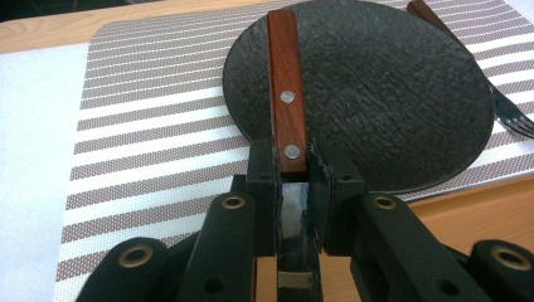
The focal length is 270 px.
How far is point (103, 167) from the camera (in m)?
0.201
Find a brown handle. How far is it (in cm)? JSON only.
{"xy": [287, 116], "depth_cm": 9.8}
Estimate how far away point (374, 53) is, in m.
0.248
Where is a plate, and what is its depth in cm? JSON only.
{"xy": [399, 101], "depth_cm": 22.3}
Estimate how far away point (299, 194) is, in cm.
9.0
